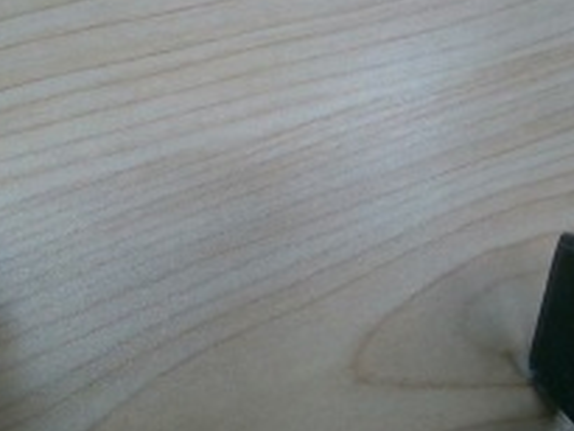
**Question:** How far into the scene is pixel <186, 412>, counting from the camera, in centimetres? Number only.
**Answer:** 9.1

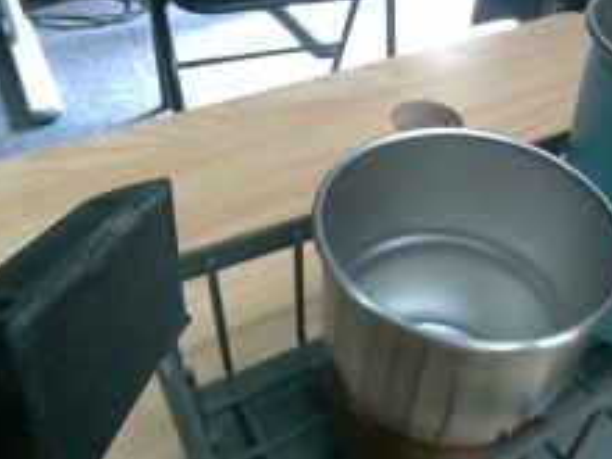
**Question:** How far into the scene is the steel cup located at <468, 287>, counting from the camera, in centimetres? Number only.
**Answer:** 18.7

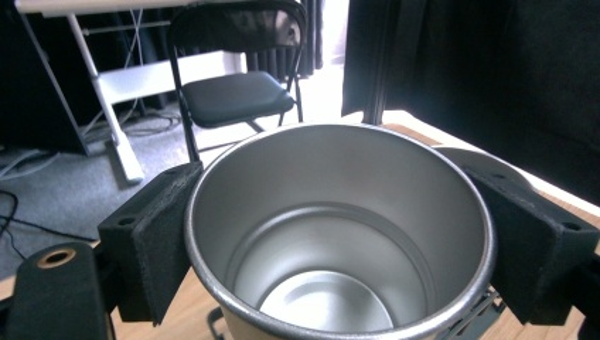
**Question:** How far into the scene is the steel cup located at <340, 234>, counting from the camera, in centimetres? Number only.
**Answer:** 12.9

